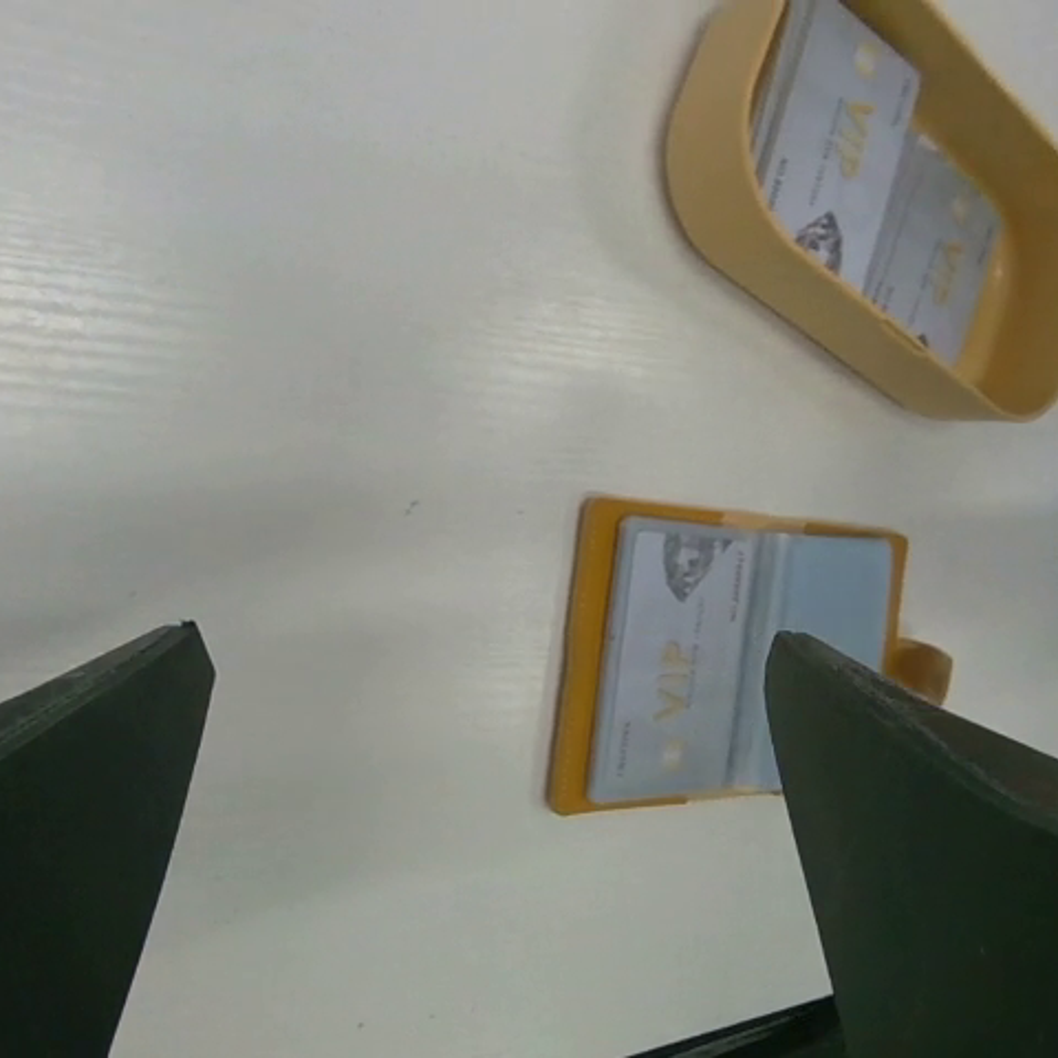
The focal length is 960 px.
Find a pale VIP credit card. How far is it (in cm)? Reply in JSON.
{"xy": [684, 563], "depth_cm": 32.0}
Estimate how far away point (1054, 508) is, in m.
0.444
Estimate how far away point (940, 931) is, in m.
0.089
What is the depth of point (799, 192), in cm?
30.6
